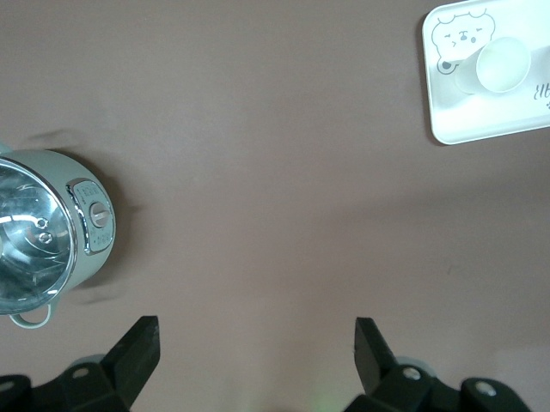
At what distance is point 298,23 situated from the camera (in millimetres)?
545

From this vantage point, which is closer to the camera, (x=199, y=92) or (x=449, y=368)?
(x=199, y=92)

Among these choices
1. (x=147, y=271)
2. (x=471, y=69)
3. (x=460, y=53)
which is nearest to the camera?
(x=471, y=69)

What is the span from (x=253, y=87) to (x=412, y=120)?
10.93 inches

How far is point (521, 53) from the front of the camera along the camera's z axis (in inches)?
19.09

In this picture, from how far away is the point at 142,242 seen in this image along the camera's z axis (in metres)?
0.620

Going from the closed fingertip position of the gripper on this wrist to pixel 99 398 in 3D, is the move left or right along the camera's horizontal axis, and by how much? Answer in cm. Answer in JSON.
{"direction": "left", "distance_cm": 3.7}

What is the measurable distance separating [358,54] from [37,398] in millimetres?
590

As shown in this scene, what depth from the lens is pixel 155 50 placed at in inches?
21.85

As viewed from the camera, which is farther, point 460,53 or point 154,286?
point 154,286

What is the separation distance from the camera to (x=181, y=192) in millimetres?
601

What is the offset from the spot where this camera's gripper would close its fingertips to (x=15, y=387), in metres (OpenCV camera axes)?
(-0.067, -0.010, -0.066)

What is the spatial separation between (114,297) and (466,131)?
2.341 feet

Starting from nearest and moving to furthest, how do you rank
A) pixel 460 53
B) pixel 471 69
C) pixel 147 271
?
1. pixel 471 69
2. pixel 460 53
3. pixel 147 271

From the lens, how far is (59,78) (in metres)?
0.566

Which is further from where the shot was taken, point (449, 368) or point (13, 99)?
point (449, 368)

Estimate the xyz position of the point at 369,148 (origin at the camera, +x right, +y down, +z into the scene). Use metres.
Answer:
(0.160, -0.107, 0.582)

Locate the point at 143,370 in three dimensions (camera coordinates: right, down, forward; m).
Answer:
(-0.055, 0.066, 0.135)

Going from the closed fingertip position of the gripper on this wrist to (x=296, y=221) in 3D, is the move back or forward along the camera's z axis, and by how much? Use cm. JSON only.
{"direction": "forward", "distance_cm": 44.4}

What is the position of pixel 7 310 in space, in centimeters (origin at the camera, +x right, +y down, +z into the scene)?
(-41.0, 15.2, 50.1)

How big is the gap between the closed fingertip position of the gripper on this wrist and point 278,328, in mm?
514

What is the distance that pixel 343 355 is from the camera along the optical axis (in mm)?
659

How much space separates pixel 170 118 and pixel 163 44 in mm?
120

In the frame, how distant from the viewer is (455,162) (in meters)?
0.585

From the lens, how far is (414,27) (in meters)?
0.544

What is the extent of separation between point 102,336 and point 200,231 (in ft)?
0.982

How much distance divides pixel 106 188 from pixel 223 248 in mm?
236
